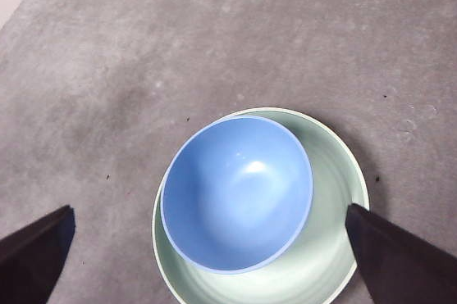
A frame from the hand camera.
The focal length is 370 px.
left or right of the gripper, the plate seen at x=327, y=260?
right

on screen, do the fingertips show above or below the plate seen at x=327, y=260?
above

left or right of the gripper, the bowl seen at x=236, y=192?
right

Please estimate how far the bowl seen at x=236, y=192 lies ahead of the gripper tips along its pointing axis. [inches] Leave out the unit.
8.4

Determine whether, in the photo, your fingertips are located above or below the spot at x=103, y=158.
below

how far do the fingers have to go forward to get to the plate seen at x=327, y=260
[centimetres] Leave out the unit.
14.0

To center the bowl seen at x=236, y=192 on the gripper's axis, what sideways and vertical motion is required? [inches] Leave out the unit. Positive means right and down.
(1.0, 4.7)

